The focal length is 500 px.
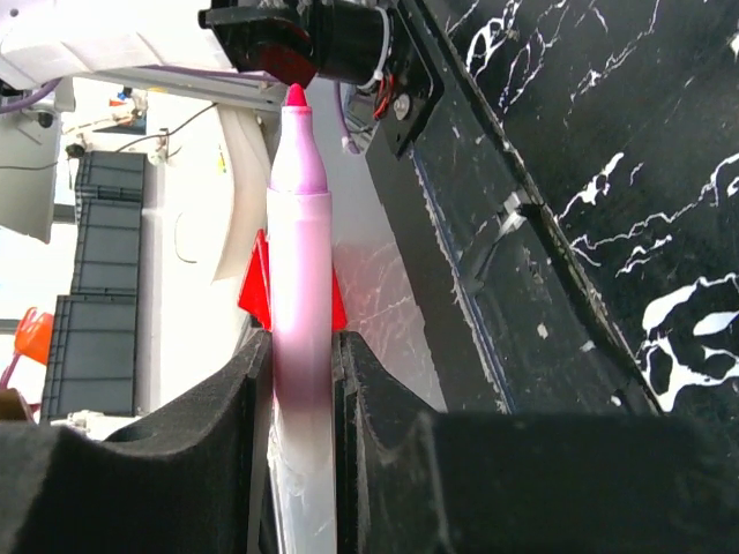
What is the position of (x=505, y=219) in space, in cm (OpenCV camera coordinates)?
(7.7, -3.3, 29.3)

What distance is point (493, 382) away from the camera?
0.291m

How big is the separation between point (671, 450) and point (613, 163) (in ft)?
0.731

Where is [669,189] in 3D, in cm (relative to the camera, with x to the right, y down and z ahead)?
(11.8, -3.4, 20.6)

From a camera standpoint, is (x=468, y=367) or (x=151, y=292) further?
(x=151, y=292)

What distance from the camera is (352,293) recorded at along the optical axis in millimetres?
479

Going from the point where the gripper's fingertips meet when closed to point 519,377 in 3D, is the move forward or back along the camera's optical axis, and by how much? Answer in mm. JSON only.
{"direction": "forward", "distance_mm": 127}

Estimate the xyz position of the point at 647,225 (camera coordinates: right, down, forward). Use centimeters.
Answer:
(11.4, -2.1, 21.4)

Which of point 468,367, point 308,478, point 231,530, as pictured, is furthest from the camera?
point 468,367

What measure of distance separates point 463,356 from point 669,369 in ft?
0.424

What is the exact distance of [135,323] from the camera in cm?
215.8

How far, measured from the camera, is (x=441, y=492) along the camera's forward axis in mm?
31

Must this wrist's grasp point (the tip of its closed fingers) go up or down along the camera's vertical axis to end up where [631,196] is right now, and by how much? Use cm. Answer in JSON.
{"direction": "up", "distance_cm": 5.3}

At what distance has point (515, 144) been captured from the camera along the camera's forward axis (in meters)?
0.286

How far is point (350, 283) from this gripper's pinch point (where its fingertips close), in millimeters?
336

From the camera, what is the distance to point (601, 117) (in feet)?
0.776

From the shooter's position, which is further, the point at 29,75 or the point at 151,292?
the point at 151,292

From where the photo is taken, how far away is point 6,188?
0.759m

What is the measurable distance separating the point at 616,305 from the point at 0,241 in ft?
9.806

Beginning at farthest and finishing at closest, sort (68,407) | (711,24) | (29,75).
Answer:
1. (68,407)
2. (29,75)
3. (711,24)

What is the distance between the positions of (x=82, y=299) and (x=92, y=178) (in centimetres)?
76.6

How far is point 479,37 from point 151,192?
2629mm

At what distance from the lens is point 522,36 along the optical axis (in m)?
0.286

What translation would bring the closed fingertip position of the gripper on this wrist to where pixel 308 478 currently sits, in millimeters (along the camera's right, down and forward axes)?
(2, 38, -9)

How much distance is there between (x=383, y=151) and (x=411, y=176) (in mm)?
58

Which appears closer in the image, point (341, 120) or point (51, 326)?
point (341, 120)

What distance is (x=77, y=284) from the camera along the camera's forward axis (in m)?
2.170
